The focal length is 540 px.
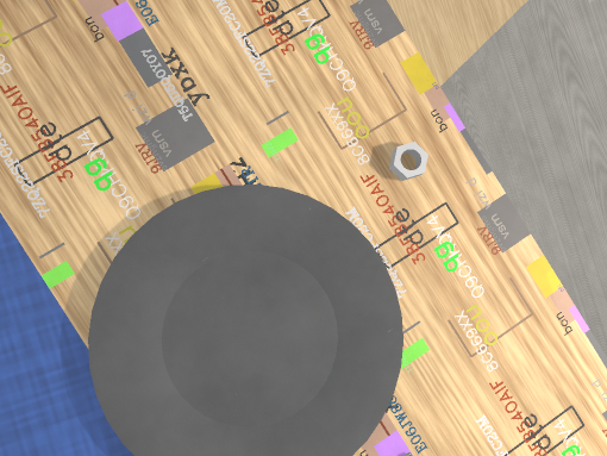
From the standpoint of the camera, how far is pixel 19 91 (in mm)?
407

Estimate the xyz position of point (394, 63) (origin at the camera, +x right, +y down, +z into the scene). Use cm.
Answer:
(7.4, -13.3, 44.0)

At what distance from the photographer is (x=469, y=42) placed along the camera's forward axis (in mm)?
1378

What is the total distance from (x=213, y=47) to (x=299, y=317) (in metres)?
0.220

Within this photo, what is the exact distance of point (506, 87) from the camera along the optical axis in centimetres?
88.9

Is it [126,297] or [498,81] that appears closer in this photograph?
[126,297]

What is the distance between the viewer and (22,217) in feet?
1.307

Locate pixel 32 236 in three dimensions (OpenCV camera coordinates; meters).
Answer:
(-0.199, 0.006, 0.398)

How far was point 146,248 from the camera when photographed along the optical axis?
39.3 centimetres

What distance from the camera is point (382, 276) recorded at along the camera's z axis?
1.342 ft

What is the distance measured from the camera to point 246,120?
16.65 inches

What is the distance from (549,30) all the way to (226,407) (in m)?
0.671

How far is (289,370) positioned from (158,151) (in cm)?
19.4

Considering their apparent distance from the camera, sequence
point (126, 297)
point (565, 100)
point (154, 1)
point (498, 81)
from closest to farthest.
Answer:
point (126, 297) < point (154, 1) < point (565, 100) < point (498, 81)

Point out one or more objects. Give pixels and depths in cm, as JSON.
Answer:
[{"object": "plate", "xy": [245, 342], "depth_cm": 40.3}, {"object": "nut", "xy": [415, 154], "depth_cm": 42.7}]

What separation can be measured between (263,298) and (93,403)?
145mm

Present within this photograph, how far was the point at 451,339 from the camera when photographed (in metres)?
0.425

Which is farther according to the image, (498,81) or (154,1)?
(498,81)
